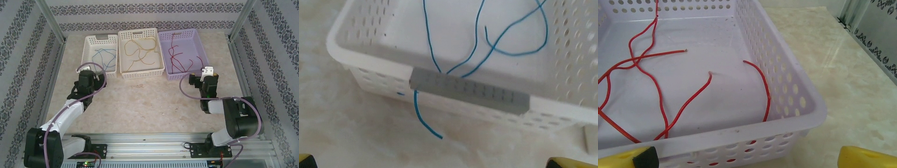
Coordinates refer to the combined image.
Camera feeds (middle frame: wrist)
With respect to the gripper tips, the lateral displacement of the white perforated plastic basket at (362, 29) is 6.1 cm to the left.
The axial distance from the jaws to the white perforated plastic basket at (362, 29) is 13.6 cm.
